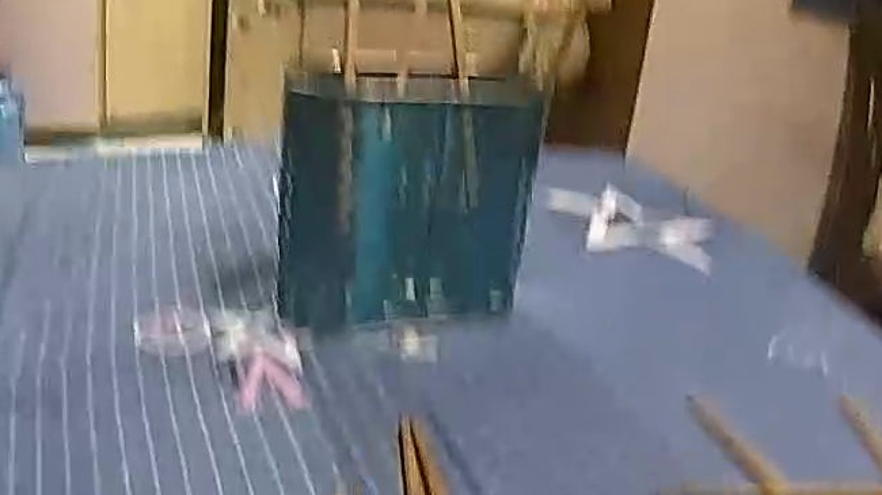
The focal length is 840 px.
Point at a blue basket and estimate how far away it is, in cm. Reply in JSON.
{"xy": [403, 182], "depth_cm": 42.5}
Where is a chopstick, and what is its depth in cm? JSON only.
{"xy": [751, 463], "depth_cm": 38.5}
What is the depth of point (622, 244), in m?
0.614
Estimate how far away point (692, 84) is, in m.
1.429
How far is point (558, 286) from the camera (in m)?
0.540
